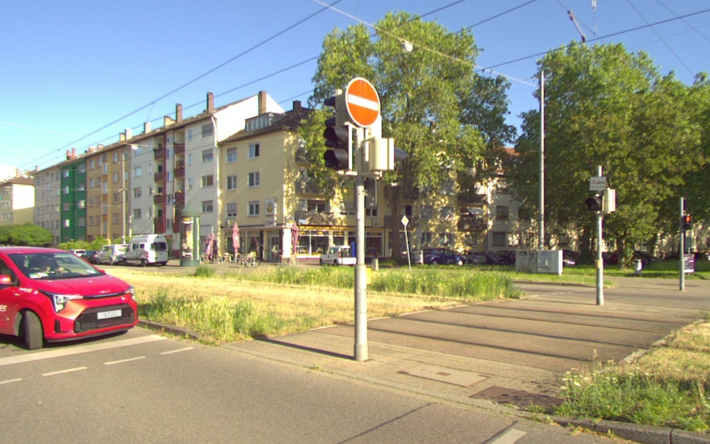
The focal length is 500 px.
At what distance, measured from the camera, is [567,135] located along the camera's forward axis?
1280 inches

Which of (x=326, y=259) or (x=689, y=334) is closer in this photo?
(x=689, y=334)

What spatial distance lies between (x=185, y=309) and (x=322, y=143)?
136 feet

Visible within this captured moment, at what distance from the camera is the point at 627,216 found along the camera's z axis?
26812 millimetres

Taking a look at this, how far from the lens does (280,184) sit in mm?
48128

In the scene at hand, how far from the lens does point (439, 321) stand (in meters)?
9.47

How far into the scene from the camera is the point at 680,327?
8421 mm

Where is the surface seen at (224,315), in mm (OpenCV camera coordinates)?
(-2363, 1643, 9141)

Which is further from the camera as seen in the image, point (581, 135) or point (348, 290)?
point (581, 135)

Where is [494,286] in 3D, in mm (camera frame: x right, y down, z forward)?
(3910, 1761, 13894)

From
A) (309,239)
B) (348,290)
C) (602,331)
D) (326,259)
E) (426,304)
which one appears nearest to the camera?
(602,331)

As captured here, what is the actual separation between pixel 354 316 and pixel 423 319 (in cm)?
137

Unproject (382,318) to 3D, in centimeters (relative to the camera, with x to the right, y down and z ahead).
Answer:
(55, 185, 983)

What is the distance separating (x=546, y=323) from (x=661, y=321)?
2.31 metres

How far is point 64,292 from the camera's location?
7.60 metres

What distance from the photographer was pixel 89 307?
757 centimetres

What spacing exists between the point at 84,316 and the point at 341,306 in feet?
18.8

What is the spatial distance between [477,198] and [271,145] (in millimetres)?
21166

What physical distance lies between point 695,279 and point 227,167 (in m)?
43.9

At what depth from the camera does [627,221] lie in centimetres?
2737

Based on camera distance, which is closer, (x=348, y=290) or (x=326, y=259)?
(x=348, y=290)

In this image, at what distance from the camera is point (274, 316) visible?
946 centimetres

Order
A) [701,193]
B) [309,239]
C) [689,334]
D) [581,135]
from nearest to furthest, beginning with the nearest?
[689,334], [581,135], [701,193], [309,239]
